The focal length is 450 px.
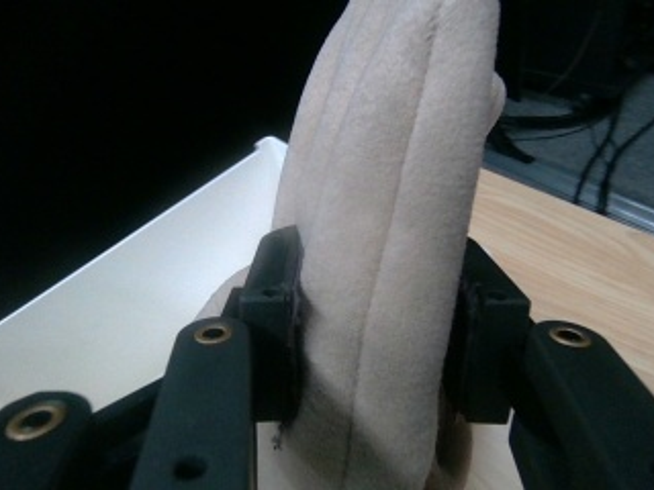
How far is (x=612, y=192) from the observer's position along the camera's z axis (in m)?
1.233

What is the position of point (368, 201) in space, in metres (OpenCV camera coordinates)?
(0.007, -0.007, 0.073)

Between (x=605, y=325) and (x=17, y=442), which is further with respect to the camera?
(x=605, y=325)

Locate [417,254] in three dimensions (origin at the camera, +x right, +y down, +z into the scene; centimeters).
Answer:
(1.4, 0.1, 7.0)

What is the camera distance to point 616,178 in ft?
4.145

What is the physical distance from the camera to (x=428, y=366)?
0.072m

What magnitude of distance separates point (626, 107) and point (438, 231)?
1.746 meters

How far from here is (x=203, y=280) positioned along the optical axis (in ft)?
1.262

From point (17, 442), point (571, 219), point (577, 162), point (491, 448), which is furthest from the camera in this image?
point (577, 162)

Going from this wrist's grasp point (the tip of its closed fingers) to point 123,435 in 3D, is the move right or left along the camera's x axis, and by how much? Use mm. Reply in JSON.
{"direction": "left", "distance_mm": 37}

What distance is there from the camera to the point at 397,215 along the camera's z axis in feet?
0.233

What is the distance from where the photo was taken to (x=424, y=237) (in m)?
0.070

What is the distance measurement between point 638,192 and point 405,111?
1.422 metres

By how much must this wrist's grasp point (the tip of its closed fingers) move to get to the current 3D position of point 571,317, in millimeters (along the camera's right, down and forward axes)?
(185, 51, 239)

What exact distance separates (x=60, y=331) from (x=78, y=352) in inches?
0.97

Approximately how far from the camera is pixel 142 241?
334 millimetres

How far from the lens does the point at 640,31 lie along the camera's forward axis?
1.369 meters

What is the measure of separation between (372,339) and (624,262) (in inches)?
15.23

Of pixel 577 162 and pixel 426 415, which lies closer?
pixel 426 415

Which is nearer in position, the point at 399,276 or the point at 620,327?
the point at 399,276

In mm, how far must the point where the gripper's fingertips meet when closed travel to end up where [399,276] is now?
42

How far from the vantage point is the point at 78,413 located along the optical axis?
5.7 cm

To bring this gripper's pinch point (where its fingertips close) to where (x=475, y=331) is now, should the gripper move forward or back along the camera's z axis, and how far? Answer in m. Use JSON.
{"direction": "back", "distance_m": 0.037}

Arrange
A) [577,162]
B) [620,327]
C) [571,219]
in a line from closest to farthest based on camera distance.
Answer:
[620,327]
[571,219]
[577,162]

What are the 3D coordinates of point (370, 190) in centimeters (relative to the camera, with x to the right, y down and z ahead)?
(0.7, -0.9, 7.3)

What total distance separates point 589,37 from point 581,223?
1.115 metres

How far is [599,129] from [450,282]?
162.7 cm
